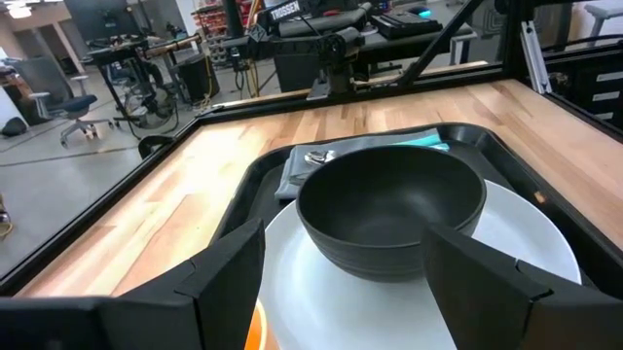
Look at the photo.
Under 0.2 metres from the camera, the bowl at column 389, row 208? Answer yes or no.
no

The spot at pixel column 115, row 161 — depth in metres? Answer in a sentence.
In this image, the depth of the spot at pixel column 115, row 161 is roughly 3.37 metres.

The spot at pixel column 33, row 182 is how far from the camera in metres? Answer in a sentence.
The camera is separated from the spot at pixel column 33, row 182 by 3.28 metres.

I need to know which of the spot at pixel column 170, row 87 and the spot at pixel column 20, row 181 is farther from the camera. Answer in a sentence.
Comparing the spot at pixel column 170, row 87 with the spot at pixel column 20, row 181, the object at greater depth is the spot at pixel column 170, row 87.

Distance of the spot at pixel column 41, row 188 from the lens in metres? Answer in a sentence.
The range from the camera to the spot at pixel column 41, row 188 is 3.12 metres.

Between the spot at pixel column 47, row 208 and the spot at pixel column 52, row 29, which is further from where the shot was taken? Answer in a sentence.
Comparing the spot at pixel column 52, row 29 with the spot at pixel column 47, row 208, the object at greater depth is the spot at pixel column 52, row 29.

